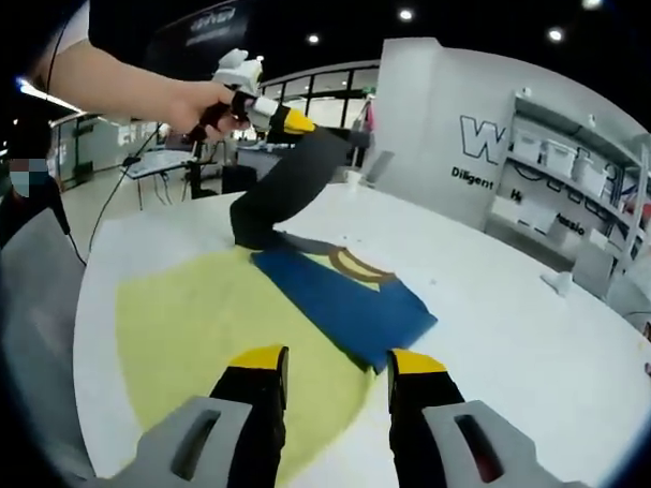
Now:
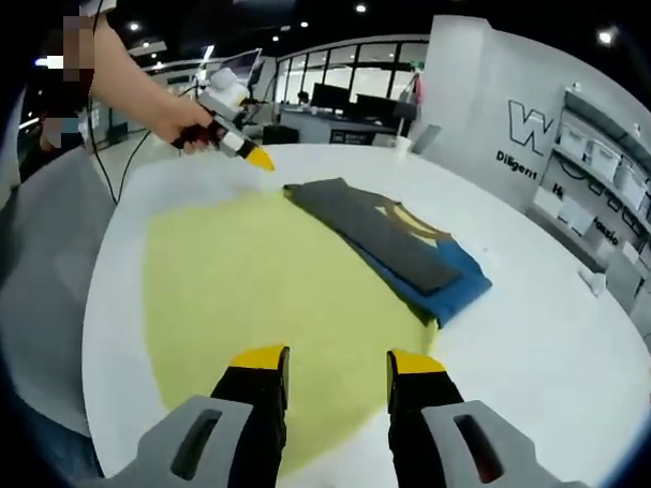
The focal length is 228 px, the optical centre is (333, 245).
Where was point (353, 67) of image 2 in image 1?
[307, 97]
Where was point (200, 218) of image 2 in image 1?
[160, 284]
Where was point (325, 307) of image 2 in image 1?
hidden
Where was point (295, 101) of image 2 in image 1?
[253, 137]
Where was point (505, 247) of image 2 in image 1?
[456, 274]
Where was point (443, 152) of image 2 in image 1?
[398, 178]
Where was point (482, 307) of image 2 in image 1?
[426, 345]
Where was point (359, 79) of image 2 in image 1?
[314, 110]
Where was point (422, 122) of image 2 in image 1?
[375, 150]
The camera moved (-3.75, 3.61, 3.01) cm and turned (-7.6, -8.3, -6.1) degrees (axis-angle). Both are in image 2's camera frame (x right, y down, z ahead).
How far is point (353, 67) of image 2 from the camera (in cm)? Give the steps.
Same point in image 1: (307, 97)
Lens distortion: too large to triangulate
Depth by eye ≈ 351.2 cm
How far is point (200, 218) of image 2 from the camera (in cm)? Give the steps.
Same point in image 1: (160, 284)
Lens distortion: too large to triangulate
Depth by eye ≈ 30.0 cm
